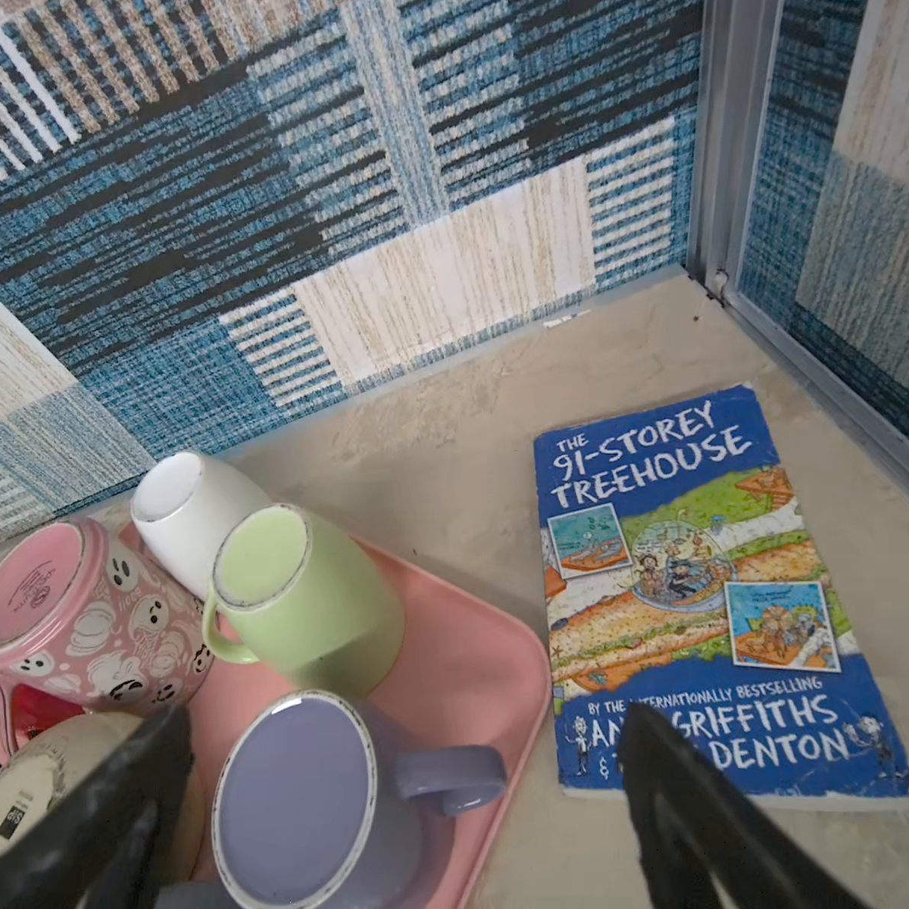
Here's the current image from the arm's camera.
### Horizontally in the photo, is the path from the purple mug seen at <335, 806> to the white mug seen at <195, 500> to the right or to the left?
Left

### Should the white mug seen at <195, 500> go down or up in the frame in order to reach the purple mug seen at <335, 806>?
Down

### When the pink tray seen at <467, 686> is the comparison point, does the purple mug seen at <335, 806> sit farther from the camera or closer to it?
Closer

### On the image's horizontal axis, does the blue book fall left or right of the pink mug seen at <83, 623>?
Right

### Horizontal direction for moving the pink tray seen at <467, 686> to the green mug seen at <305, 598>? (left/right)
Left

### Using the purple mug seen at <335, 806> as the origin, is the pink mug seen at <83, 623> up or down along the image's vertical axis?
Up

### In the image, to move the green mug seen at <305, 598> to the purple mug seen at <335, 806>, is the direction down or up?
Down

